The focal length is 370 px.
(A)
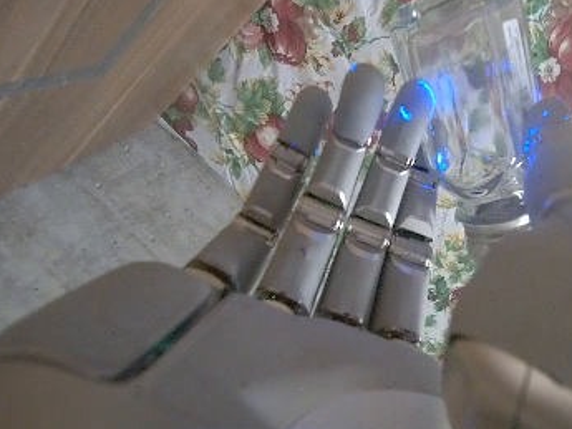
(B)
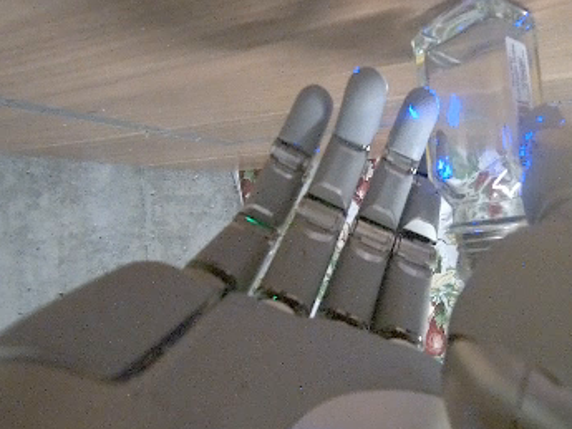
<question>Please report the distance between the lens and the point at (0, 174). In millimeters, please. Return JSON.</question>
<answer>{"result_mm": 506}</answer>
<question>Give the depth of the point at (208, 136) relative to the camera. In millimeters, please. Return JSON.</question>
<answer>{"result_mm": 398}</answer>
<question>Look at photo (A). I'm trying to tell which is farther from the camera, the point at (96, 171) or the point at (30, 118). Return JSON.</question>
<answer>{"result": "point at (96, 171)"}</answer>
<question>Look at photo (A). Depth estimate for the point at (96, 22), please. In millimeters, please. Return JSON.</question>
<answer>{"result_mm": 334}</answer>
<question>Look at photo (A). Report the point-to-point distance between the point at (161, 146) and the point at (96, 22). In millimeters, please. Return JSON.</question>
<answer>{"result_mm": 439}</answer>
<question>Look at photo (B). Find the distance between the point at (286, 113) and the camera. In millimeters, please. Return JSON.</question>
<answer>{"result_mm": 297}</answer>
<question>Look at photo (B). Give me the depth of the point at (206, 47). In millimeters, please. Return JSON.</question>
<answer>{"result_mm": 180}</answer>
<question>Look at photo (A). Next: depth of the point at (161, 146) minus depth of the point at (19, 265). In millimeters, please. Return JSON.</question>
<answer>{"result_mm": 241}</answer>
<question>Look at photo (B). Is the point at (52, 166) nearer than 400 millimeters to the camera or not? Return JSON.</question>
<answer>{"result": false}</answer>
